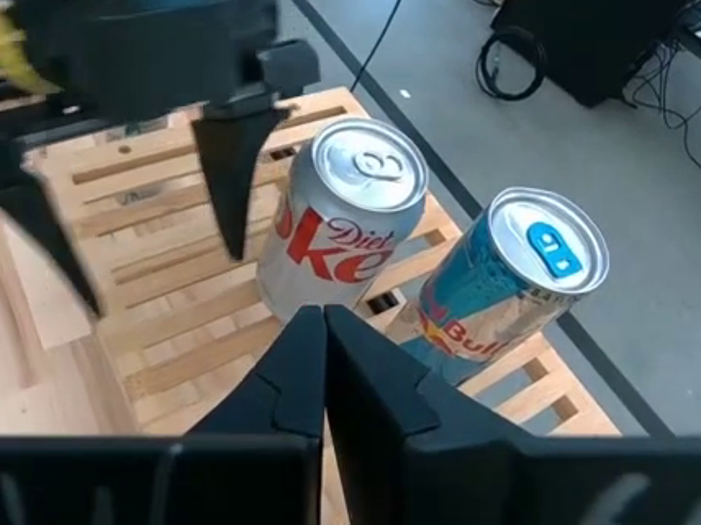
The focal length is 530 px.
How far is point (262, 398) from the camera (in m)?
0.067
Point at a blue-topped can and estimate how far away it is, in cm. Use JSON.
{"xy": [523, 265], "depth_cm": 20.6}
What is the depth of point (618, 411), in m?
1.483
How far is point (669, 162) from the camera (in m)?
2.165
